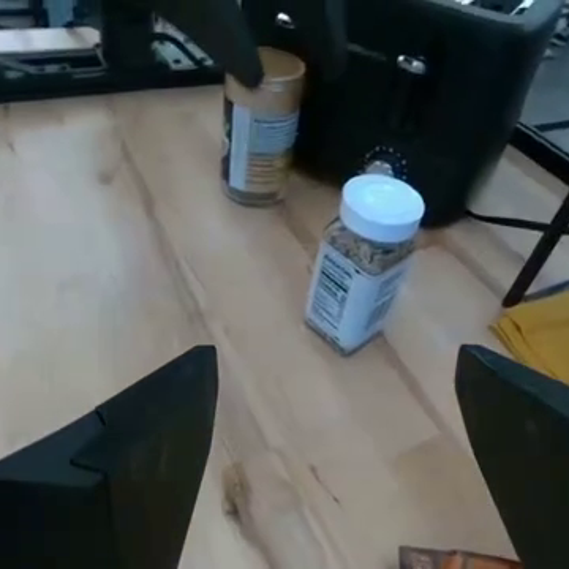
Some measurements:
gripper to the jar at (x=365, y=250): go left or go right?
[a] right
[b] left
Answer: [a]
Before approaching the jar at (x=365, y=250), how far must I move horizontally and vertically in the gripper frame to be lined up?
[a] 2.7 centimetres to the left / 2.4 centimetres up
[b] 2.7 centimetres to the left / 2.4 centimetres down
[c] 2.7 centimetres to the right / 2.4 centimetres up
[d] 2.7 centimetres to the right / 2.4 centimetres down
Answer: [d]
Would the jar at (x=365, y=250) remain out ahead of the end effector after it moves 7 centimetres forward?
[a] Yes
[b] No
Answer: [a]
